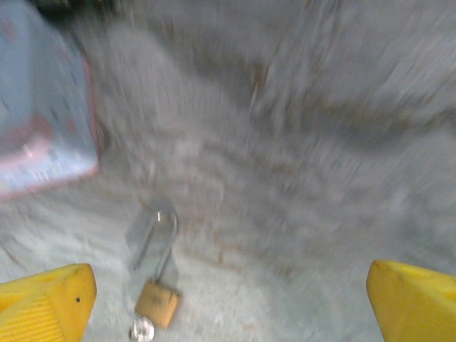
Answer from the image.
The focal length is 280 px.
Prompt: Advance the TCP 0.04 meters along its approach direction: would it remain short of the key at <142, 329>? True or false?
Response: true

Prompt: In image terms, is the key at <142, 329> left of the end effector? True or false?
Response: true

